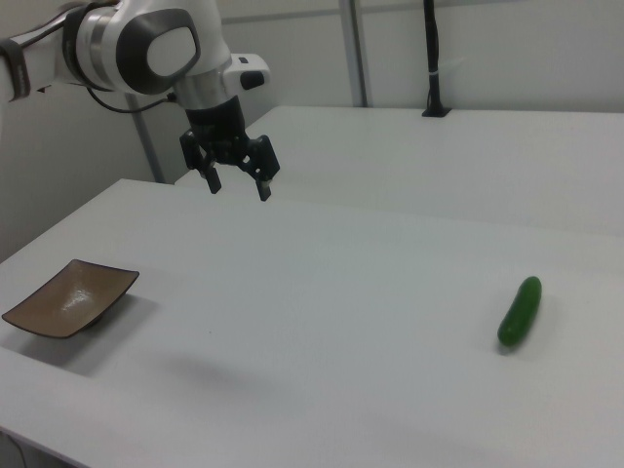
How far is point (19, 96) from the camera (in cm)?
66.9
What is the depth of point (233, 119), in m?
0.808
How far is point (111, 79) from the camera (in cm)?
67.3
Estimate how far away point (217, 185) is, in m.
0.933
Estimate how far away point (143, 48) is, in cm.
64.7
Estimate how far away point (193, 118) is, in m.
0.799
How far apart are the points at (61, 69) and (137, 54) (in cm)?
12.3
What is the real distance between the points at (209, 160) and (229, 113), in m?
0.098
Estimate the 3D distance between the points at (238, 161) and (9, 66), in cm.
31.1
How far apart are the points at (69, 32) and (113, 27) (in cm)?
7.4
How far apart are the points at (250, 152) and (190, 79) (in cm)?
15.3
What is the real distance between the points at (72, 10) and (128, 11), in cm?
9.9
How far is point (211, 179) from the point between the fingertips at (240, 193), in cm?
5.0
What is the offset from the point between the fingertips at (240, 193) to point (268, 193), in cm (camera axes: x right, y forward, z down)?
4.6, -3.5, 0.2
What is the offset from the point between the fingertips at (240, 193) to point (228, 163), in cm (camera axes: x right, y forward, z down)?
-1.1, -5.0, -4.1
